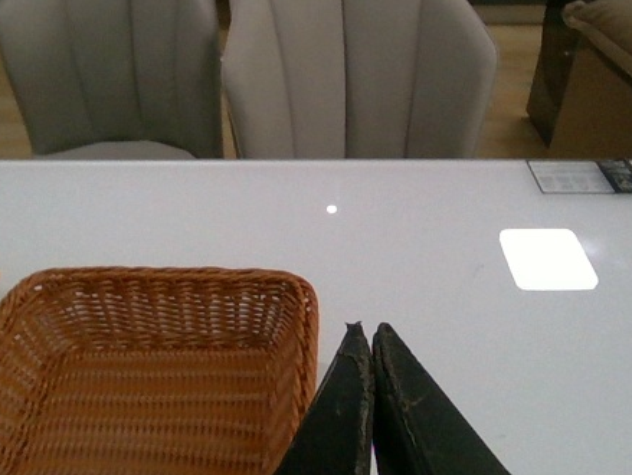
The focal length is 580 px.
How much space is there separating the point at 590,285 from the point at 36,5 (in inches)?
42.66

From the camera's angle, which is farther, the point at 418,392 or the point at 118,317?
the point at 118,317

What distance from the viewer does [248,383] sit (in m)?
0.448

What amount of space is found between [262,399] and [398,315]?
152 mm

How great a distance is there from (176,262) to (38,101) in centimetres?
80.7

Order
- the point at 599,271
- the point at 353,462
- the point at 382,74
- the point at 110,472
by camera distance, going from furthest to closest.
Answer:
the point at 382,74, the point at 599,271, the point at 110,472, the point at 353,462

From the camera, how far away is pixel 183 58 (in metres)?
1.091

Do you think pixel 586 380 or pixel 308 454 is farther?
pixel 586 380

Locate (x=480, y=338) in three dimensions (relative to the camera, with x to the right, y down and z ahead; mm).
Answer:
(146, 90, 512)

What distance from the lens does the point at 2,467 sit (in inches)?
15.51

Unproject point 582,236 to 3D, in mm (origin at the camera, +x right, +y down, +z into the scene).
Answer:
(299, -1, 637)

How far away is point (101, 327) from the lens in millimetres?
475

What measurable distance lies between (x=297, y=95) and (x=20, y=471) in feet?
2.440

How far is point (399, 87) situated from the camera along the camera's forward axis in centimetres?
100.0

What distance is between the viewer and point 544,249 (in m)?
0.618

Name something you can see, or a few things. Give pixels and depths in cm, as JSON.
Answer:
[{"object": "basket", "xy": [110, 408], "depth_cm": 43.2}]

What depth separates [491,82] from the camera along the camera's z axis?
3.089ft

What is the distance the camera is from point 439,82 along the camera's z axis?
97.1 cm
